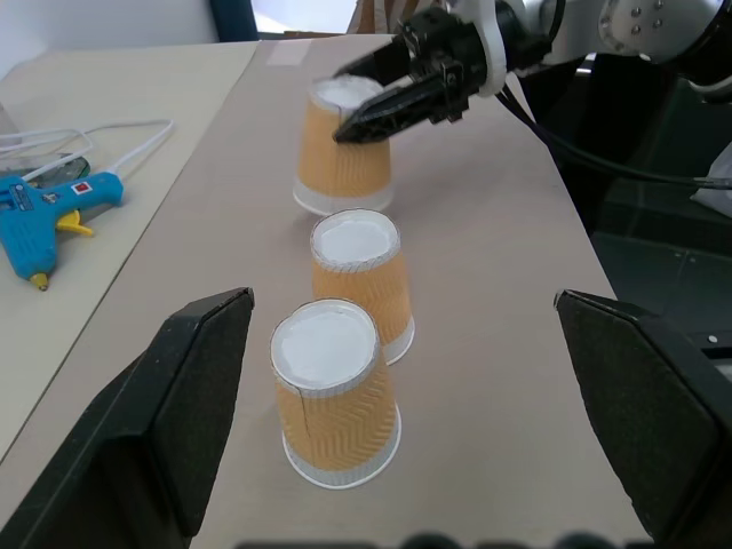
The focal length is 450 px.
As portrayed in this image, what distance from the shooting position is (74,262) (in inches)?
15.30

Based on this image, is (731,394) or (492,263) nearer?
(731,394)

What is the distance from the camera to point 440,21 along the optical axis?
1.030 ft

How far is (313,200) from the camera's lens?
362 mm

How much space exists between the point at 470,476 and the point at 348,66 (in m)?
0.308

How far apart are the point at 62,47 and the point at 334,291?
936 millimetres

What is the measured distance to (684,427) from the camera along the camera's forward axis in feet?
0.207

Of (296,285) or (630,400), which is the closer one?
(630,400)

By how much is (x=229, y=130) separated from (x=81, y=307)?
11.07 inches

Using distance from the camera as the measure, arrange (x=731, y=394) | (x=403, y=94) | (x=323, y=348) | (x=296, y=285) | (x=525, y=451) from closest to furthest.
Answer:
(x=731, y=394) < (x=323, y=348) < (x=525, y=451) < (x=403, y=94) < (x=296, y=285)

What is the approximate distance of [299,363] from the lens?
19.4cm

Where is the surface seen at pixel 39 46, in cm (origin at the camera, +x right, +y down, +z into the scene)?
(-58.4, -41.1, 80.4)

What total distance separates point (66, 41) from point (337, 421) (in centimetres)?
101.3

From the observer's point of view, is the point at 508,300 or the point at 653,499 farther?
the point at 508,300

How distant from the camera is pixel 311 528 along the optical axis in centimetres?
22.8

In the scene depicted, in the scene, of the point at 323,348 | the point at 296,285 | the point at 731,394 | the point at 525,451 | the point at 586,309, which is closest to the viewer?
the point at 731,394

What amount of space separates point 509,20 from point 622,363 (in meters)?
0.301

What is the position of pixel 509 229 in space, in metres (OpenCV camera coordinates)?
(0.121, -0.039, 0.380)

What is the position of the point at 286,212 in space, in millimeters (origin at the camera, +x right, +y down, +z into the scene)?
(-72, -58, 419)

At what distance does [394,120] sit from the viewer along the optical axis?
0.306 meters

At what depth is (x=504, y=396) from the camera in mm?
272

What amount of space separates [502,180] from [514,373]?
0.710ft

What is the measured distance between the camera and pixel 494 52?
11.90 inches
